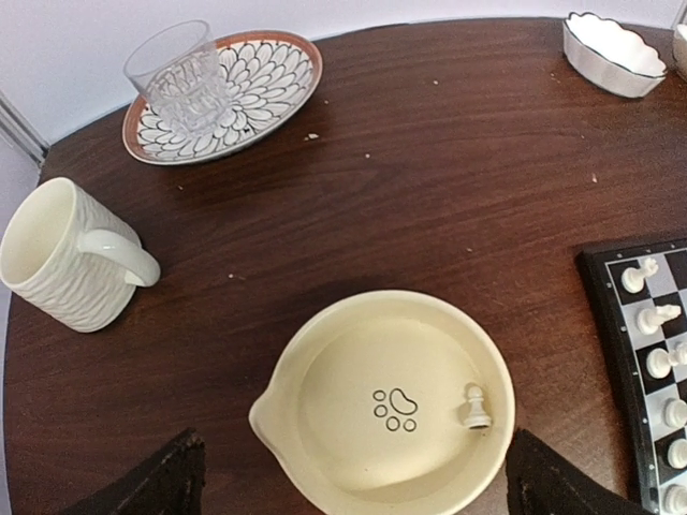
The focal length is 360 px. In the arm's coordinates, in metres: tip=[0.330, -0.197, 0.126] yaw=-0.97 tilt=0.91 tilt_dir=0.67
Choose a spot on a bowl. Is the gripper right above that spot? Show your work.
Bowl: at (361, 412)
Spot straight below the gripper: (371, 448)
Offset right in the image ≈ -0.006 m
Offset up in the image ≈ 0.021 m
Image right, in the arm's axes = (cos(yaw), sin(yaw)) = (cos(-0.97), sin(-0.97)) = (0.565, -0.825)
Image up, in the arm's axes = (-sin(yaw), cos(yaw)) = (0.825, 0.565)
Move = offset right × image right + offset up × image up = -0.006 × (0.565, -0.825) + 0.021 × (0.825, 0.565) = (0.014, 0.017) m
Goal = tip + move = (0.330, -0.197) + (0.014, 0.017) = (0.344, -0.180) m
Length of the move = √(0.014² + 0.017²) = 0.022 m
Lined up (within 0.02 m)? 0.022 ≥ 0.02, so no
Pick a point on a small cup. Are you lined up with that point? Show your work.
Small cup: at (173, 69)
Spot straight below the gripper: (371, 448)
Offset right in the image ≈ -0.153 m
Offset up in the image ≈ 0.255 m
Image right, in the arm's axes = (cos(yaw), sin(yaw)) = (cos(-0.97), sin(-0.97)) = (0.565, -0.825)
Image up, in the arm's axes = (-sin(yaw), cos(yaw)) = (0.825, 0.565)
Move = offset right × image right + offset up × image up = -0.153 × (0.565, -0.825) + 0.255 × (0.825, 0.565) = (0.124, 0.270) m
Goal = tip + move = (0.330, -0.197) + (0.124, 0.270) = (0.454, 0.073) m
Length of the move = √(0.124² + 0.270²) = 0.297 m
Lined up (within 0.02 m)? 0.297 ≥ 0.02, so no
